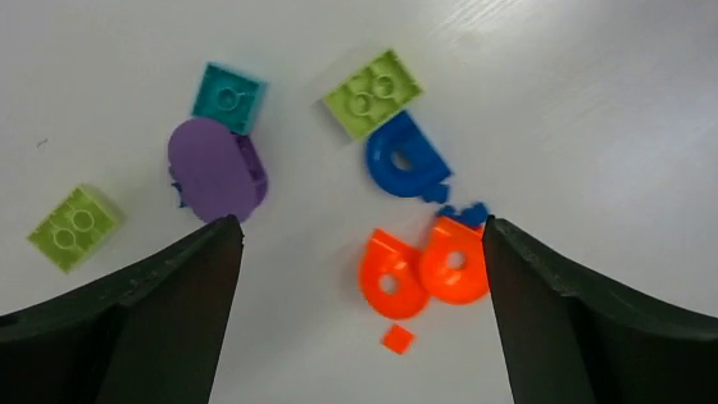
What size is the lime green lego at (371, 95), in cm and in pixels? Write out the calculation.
Real size ≈ 4.7 cm
Endpoints: (338, 121), (406, 70)
Size in the image = √((406 - 338)² + (121 - 70)²) = 85 px
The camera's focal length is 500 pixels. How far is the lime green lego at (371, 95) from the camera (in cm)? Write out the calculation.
Depth = focal length × real size / size in the image = 500 × 4.7 / 85 = 27.6 cm
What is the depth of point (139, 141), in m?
0.301
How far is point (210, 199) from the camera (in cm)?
27.7
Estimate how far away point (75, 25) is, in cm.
28.8
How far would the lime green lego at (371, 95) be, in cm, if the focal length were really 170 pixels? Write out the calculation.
Depth = focal length × real size / size in the image = 170 × 4.7 / 85 = 9.4 cm
